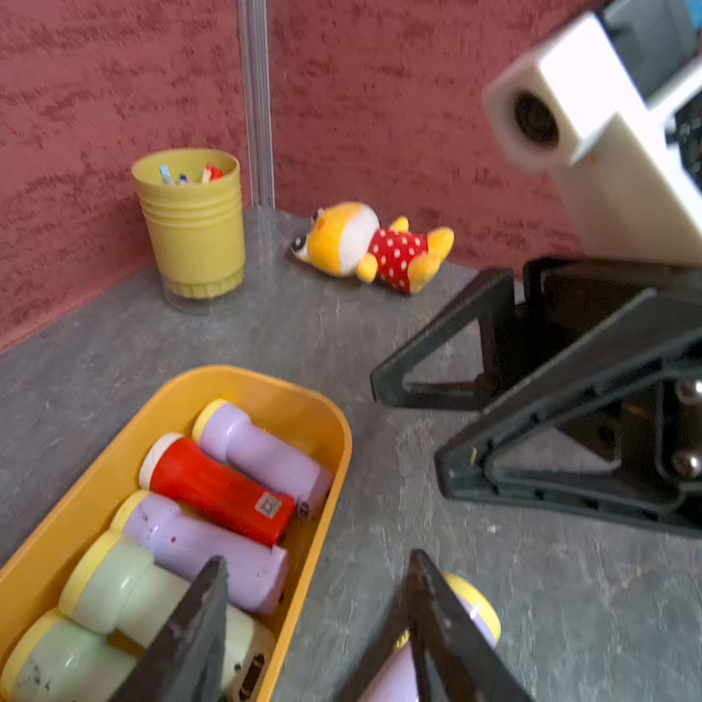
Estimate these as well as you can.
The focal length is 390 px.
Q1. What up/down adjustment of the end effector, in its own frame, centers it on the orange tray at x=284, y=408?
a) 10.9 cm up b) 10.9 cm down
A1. b

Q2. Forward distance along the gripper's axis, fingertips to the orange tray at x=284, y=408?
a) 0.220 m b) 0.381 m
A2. a

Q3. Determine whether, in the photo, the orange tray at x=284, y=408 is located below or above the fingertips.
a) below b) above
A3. b

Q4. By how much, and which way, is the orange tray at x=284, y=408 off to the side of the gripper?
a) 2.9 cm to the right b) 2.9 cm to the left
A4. b

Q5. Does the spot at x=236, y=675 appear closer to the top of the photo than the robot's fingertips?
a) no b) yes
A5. a

